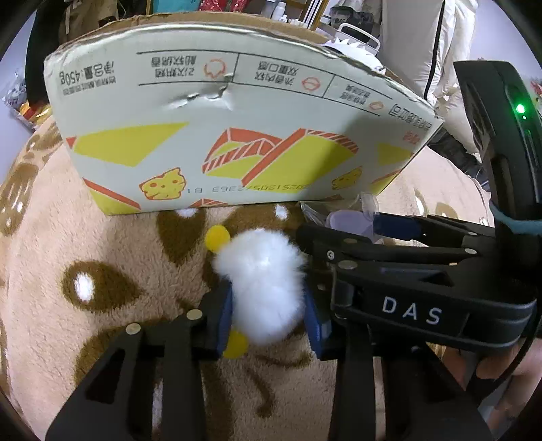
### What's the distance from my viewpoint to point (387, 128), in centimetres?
About 10.5 centimetres

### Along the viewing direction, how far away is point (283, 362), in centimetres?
About 11.3 centimetres

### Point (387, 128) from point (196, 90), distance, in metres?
About 0.109 metres

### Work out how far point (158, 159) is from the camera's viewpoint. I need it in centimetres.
About 8.7 centimetres

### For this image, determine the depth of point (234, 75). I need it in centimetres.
About 6.2 centimetres

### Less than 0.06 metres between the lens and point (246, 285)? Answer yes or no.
No

